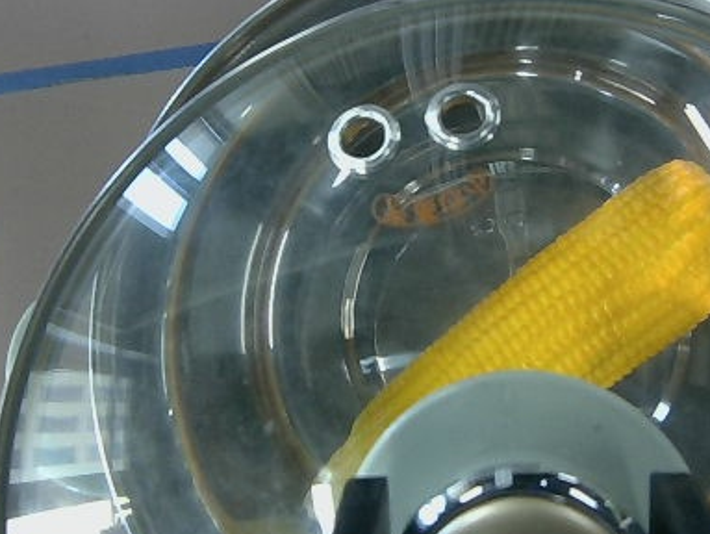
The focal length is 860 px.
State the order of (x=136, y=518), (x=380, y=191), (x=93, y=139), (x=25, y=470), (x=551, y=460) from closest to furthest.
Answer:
(x=551, y=460) < (x=25, y=470) < (x=136, y=518) < (x=380, y=191) < (x=93, y=139)

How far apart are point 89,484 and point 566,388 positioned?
5.55 inches

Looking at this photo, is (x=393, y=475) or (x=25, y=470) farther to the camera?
(x=25, y=470)

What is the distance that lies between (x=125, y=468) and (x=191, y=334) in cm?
4.2

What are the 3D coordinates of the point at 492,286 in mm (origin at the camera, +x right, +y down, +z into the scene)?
(51, 7, 320)

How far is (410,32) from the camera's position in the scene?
222 mm

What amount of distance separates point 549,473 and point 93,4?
35.0cm

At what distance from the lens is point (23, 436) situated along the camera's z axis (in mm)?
232

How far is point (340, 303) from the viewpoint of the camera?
0.295 metres

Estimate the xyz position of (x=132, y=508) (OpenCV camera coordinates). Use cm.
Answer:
(-6.1, 6.7, 25.3)

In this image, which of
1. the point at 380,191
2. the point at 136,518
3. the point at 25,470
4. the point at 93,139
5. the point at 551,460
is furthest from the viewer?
the point at 93,139

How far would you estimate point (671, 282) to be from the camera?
253mm

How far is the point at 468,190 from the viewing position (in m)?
0.286

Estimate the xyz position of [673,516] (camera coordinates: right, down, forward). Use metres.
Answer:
(0.052, 0.041, 0.138)

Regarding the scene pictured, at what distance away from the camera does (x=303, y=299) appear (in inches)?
11.22

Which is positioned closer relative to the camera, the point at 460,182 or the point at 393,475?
the point at 393,475

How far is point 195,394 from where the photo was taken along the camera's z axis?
0.898 feet

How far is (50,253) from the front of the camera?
0.421m

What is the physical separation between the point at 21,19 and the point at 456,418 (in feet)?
1.141

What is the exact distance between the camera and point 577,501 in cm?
13.9

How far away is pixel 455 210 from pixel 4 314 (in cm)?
24.1

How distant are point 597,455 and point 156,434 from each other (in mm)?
151

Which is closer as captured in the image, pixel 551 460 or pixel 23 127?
pixel 551 460
